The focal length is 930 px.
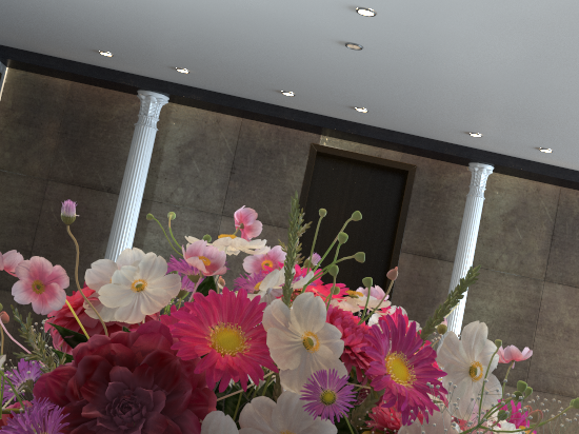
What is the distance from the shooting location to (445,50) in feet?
17.8

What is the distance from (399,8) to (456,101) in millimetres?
1822

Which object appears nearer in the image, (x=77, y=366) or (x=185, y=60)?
(x=77, y=366)

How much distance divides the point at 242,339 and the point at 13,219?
8.12 metres

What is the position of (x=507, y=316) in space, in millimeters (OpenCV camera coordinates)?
(2000, 913, 8405)

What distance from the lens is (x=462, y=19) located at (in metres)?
4.81

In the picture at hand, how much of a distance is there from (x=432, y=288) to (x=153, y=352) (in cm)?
795

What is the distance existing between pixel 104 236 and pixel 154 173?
0.70 m

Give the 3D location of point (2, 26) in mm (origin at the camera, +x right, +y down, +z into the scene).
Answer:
(-2160, -1441, 7365)

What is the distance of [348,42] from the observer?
5706 mm

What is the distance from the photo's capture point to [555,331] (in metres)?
8.40

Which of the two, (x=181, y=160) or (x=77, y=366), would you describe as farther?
(x=181, y=160)

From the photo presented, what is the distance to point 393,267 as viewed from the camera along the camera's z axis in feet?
27.6

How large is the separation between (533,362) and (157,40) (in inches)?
173

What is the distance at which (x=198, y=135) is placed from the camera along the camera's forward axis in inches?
333

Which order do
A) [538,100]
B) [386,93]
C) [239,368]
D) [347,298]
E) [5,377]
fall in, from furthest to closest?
[386,93], [538,100], [347,298], [5,377], [239,368]

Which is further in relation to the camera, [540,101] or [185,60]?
[185,60]

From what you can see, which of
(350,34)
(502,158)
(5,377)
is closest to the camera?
(5,377)

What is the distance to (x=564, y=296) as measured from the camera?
843 centimetres

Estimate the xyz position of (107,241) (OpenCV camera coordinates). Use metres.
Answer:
(-1.58, 0.22, 8.37)

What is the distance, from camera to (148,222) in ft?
27.5

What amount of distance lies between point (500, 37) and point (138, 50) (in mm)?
3150

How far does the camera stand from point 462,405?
656mm
